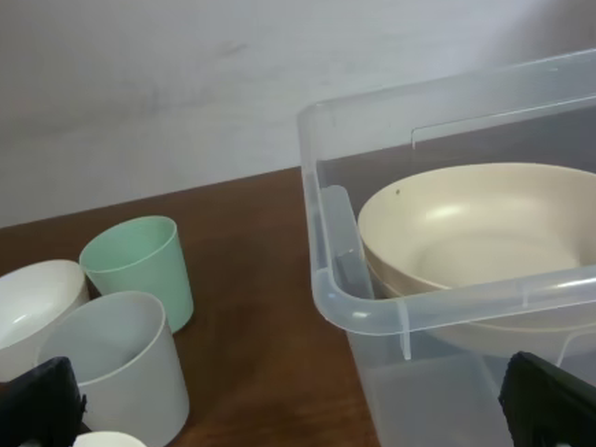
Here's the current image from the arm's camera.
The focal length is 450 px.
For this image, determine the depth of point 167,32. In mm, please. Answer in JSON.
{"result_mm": 531}
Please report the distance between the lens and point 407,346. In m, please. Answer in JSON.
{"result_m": 0.17}
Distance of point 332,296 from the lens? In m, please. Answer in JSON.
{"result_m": 0.16}
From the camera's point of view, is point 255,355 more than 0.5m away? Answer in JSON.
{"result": false}
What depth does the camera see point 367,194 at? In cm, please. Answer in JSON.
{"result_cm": 41}
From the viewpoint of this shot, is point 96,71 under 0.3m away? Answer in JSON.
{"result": false}
